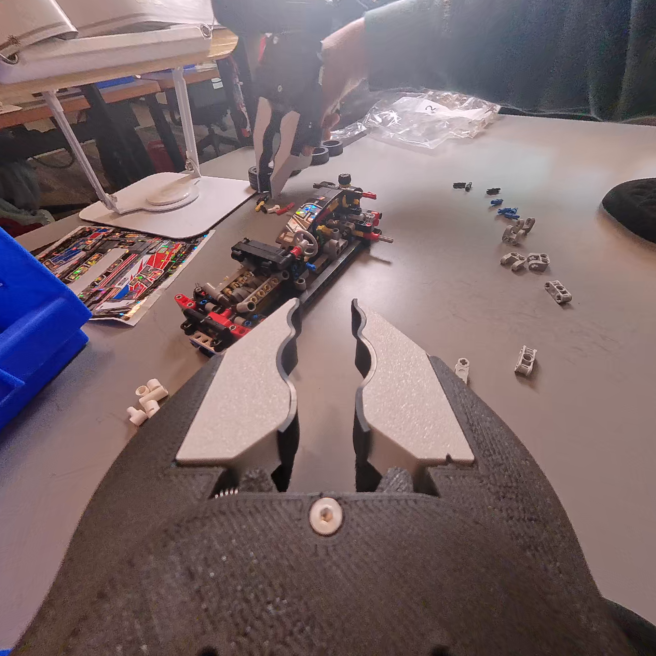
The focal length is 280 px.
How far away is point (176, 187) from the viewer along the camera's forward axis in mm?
419

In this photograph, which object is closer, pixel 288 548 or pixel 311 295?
pixel 288 548

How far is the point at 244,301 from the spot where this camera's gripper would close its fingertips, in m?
0.080

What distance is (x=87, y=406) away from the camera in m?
0.196

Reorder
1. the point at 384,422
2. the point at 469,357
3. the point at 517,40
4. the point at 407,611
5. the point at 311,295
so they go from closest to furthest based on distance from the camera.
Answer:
1. the point at 407,611
2. the point at 384,422
3. the point at 469,357
4. the point at 311,295
5. the point at 517,40

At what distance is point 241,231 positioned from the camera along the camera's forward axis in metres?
0.340

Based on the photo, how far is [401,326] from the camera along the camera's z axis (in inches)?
8.82

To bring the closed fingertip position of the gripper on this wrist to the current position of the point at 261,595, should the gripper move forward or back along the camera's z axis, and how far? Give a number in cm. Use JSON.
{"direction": "back", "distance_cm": 11.1}

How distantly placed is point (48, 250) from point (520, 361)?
1.686ft

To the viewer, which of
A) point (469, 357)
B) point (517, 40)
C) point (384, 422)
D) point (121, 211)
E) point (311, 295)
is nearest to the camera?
point (384, 422)

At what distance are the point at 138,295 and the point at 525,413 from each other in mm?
335

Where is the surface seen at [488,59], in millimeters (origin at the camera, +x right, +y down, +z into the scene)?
(175, -292, 300)

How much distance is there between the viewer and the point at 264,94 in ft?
1.057

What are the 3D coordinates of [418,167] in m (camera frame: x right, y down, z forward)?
(0.141, -0.252, 0.431)

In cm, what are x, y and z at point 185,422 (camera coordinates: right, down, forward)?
(-3.7, 2.5, 7.2)

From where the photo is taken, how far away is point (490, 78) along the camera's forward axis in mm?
311

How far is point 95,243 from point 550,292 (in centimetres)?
49.8

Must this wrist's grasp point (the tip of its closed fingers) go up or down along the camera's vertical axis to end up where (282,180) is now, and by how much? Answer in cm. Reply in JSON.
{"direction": "up", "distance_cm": 17.7}

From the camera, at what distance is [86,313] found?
0.696 ft

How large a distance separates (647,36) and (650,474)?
1.289 feet

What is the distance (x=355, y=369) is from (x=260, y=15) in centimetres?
30.8

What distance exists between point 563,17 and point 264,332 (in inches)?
17.03

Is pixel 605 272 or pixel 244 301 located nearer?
pixel 244 301

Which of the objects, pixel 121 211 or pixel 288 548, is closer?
pixel 288 548

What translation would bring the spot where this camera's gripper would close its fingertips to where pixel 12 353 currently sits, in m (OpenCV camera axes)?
(-0.196, 0.030, 0.019)

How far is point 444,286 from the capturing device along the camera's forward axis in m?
0.251

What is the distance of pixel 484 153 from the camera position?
1.460 feet
